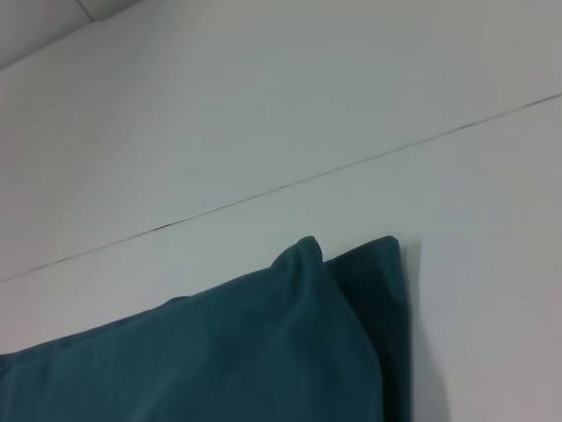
### What's the distance to pixel x=387, y=284 from the camera position? A rough figure will do.
33 centimetres

### What's the distance to the shirt near x=227, y=378 from the camera position? A rough figure will do.
33 centimetres

### What's the distance to pixel x=76, y=36 from the camera position? A rough figure will do.
102 centimetres

